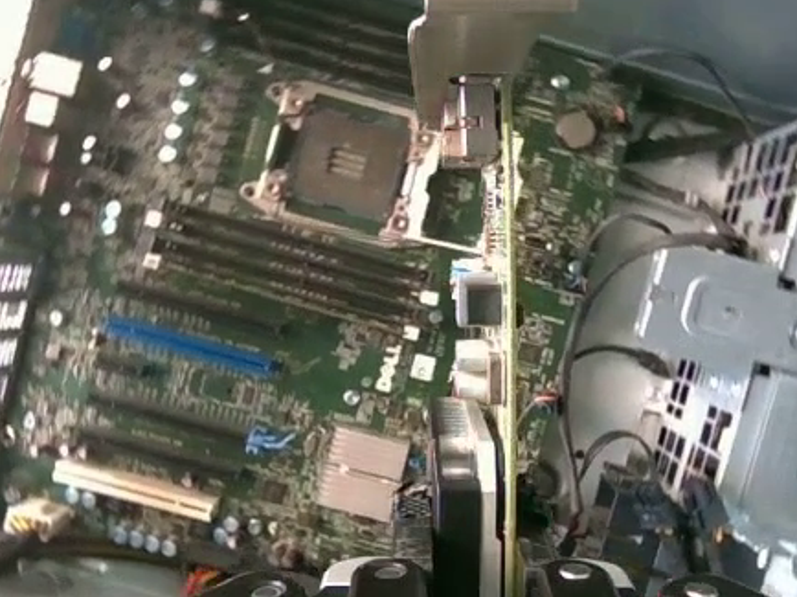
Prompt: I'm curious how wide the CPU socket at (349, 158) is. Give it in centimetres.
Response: 8.8 cm

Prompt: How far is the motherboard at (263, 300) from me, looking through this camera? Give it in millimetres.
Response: 389 mm

